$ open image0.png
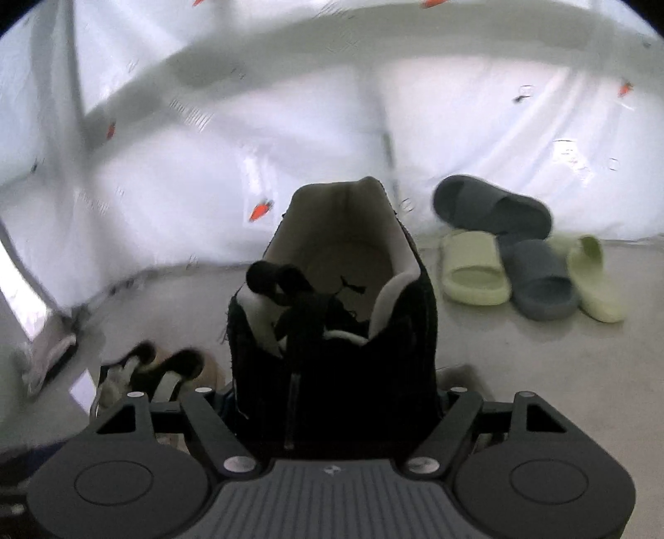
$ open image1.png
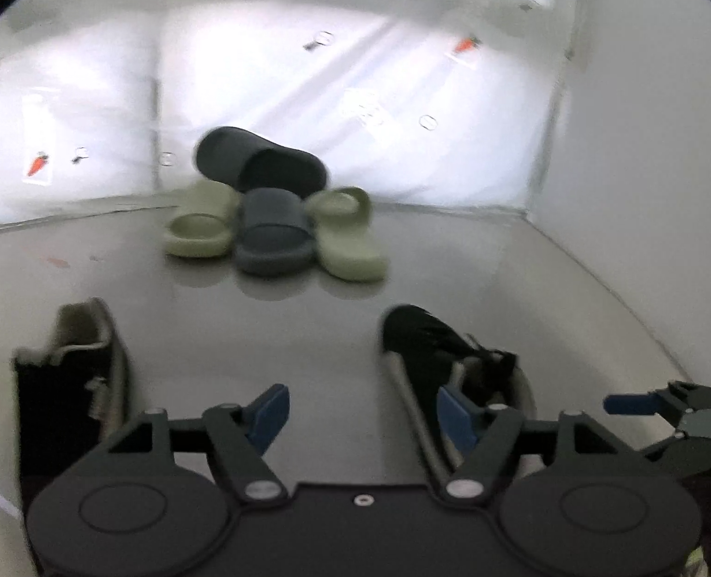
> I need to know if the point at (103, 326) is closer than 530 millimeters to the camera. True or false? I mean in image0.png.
False.
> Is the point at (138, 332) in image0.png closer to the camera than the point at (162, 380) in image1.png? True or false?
False.
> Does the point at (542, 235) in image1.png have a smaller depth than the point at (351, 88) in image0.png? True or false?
False.
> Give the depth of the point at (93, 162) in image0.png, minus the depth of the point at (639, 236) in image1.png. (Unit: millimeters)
130 millimeters.
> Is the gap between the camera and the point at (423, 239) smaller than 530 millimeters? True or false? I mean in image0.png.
False.
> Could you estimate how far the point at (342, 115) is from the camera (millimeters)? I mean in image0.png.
529 millimeters.
